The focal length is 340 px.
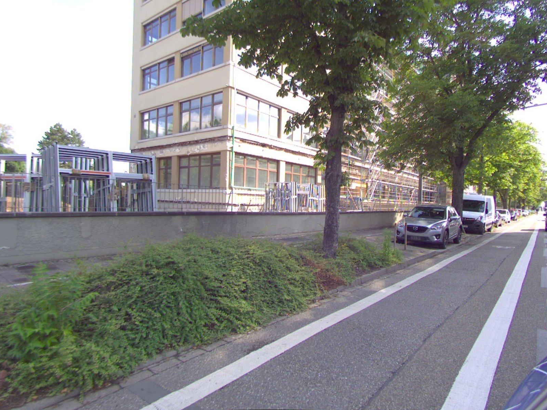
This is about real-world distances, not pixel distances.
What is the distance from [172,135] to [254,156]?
22.5 ft

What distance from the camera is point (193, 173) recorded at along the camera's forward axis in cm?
2830

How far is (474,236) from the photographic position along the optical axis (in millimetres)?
17396

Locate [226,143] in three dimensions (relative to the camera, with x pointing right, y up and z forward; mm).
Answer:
(-3204, 4029, 22878)

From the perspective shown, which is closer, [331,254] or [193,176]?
[331,254]

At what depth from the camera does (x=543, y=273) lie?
25.9 feet

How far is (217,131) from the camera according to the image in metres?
23.2

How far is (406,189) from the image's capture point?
173 feet

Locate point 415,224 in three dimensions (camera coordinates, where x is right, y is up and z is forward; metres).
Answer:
(5.45, -0.72, 13.07)

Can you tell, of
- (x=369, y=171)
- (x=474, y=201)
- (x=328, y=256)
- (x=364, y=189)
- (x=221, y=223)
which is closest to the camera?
(x=328, y=256)

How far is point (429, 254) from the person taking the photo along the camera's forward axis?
36.7 ft

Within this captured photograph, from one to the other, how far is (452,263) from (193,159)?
894 inches

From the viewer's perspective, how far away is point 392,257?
9.29 m

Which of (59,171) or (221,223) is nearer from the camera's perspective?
(59,171)

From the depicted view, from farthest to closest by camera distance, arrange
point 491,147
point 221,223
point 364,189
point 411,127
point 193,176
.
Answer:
point 364,189 → point 193,176 → point 491,147 → point 411,127 → point 221,223

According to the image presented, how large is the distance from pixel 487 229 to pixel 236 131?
56.3ft

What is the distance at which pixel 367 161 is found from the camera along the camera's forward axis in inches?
1489

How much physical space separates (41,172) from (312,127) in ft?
22.2

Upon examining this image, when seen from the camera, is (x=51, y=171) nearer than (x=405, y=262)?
Yes

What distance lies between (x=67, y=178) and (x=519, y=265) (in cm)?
1184

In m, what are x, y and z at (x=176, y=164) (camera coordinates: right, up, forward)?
(-7.65, 3.07, 26.64)

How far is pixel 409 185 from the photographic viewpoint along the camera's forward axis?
168 ft

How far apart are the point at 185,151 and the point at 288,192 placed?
875 centimetres
